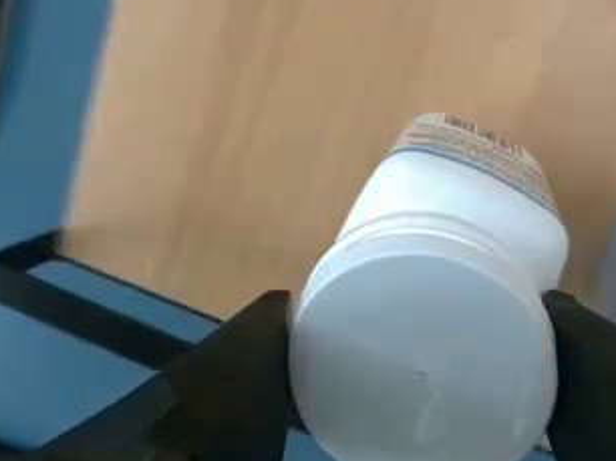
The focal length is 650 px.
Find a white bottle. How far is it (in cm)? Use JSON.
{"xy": [421, 335], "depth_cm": 8.9}
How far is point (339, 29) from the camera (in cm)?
17.3
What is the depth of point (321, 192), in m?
0.182
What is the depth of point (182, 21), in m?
0.181
